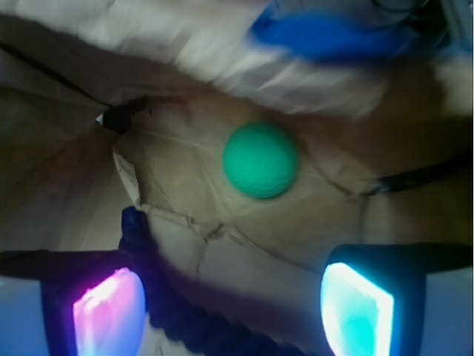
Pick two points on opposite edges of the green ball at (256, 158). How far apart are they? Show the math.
Real span ≈ 4.0 cm
Edge pixels: (226, 143), (295, 177)
Apparent span = √((295 − 226)² + (177 − 143)²) = 77 px
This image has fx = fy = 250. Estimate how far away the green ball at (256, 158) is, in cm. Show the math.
Distance from the camera = focal length × real span ÷ apparent span = 250 × 4.0 ÷ 77 = 13.0 cm
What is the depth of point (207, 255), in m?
0.13
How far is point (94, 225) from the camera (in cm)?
13.5
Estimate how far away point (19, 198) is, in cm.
11.3
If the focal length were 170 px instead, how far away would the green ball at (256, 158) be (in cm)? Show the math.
Distance from the camera = focal length × real span ÷ apparent span = 170 × 4.0 ÷ 77 = 8.8 cm
